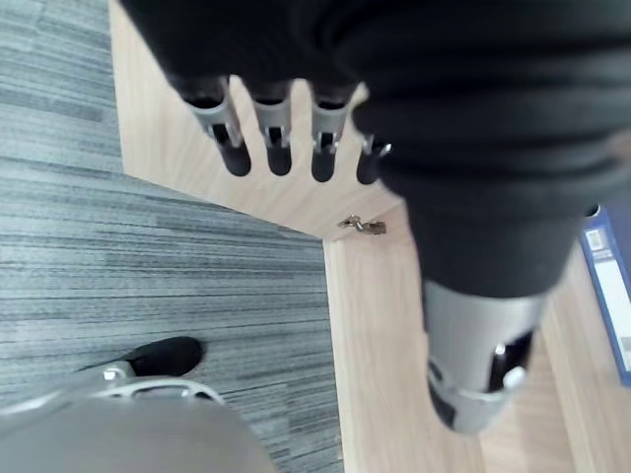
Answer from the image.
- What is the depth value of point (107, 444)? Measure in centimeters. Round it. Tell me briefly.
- The distance from the camera to point (107, 444) is 18 centimeters.
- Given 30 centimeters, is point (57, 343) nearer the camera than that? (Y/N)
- N
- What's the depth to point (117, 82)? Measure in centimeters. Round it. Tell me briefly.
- Along the camera's viewing axis, point (117, 82) is 31 centimeters out.
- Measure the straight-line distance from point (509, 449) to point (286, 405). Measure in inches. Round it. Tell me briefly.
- The distance separating point (509, 449) and point (286, 405) is roughly 20 inches.
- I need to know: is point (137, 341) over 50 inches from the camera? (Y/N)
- N
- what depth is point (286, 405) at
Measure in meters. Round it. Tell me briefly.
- From where the picture was taken, point (286, 405) is about 0.59 meters away.
